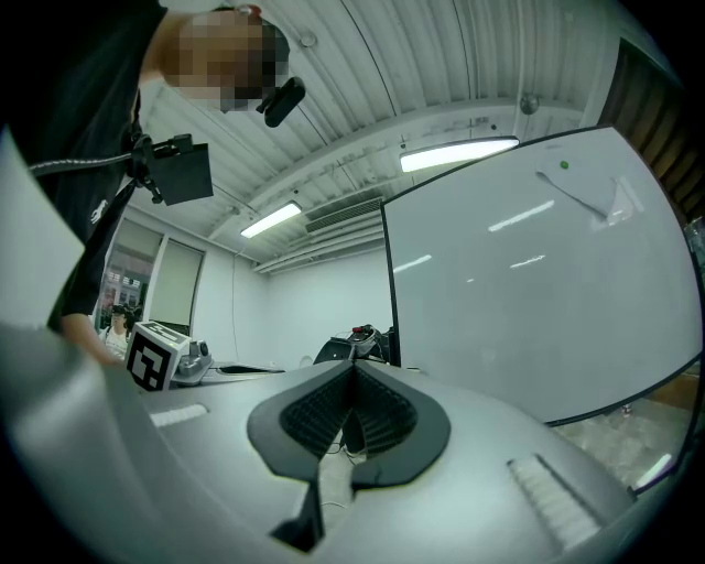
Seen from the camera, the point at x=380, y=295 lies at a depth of 256.8 centimeters.
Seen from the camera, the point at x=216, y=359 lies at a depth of 244.4 centimeters.
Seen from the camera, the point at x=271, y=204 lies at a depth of 206.6 centimeters.
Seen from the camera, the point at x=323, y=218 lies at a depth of 222.1 centimeters.
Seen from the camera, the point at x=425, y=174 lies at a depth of 165.1 centimeters.
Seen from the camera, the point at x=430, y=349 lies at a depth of 48.3 centimeters.
